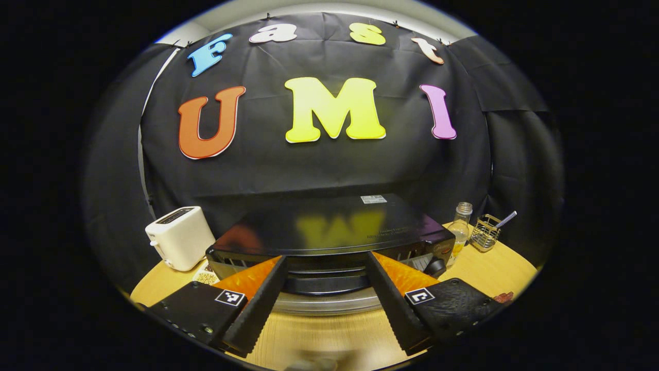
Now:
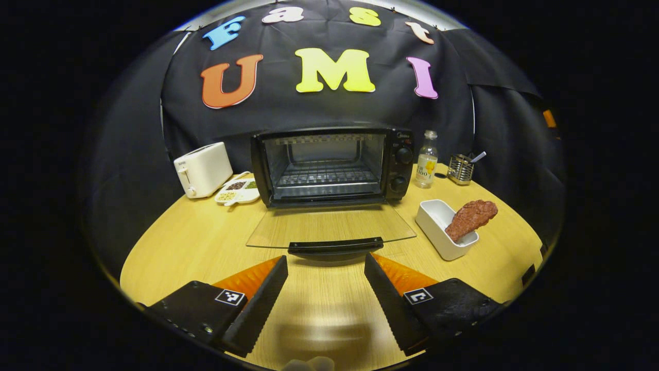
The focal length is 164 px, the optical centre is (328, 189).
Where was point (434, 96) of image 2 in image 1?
[453, 135]
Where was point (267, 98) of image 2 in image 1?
[250, 150]
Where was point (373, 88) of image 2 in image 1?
[383, 133]
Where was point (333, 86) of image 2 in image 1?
[334, 133]
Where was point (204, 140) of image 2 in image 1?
[183, 199]
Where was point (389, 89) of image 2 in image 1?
[403, 132]
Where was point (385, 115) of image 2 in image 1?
[400, 171]
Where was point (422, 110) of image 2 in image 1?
[440, 155]
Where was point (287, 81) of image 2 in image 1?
[274, 126]
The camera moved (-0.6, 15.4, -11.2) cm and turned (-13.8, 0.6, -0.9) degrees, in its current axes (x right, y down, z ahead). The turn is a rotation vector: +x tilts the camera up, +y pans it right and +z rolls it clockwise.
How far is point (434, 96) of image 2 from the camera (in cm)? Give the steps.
In image 1: (453, 135)
Lens distortion: too large to triangulate
Estimated depth ≈ 53.8 cm
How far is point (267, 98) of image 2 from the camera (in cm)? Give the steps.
In image 1: (250, 150)
Lens distortion: too large to triangulate
Estimated depth ≈ 51.4 cm
